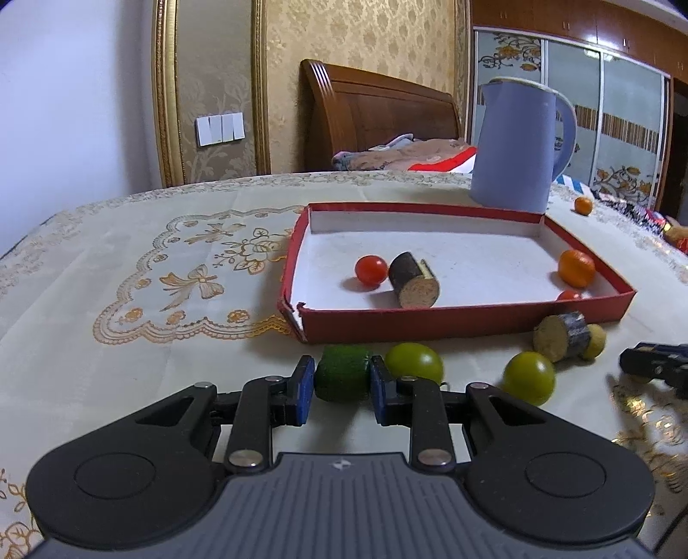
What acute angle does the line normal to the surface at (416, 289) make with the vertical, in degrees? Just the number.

89

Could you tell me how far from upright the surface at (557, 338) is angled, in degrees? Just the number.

12

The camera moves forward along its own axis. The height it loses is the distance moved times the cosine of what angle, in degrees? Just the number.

59

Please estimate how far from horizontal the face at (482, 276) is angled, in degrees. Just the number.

2

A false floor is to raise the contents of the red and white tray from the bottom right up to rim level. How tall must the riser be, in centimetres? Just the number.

3.1

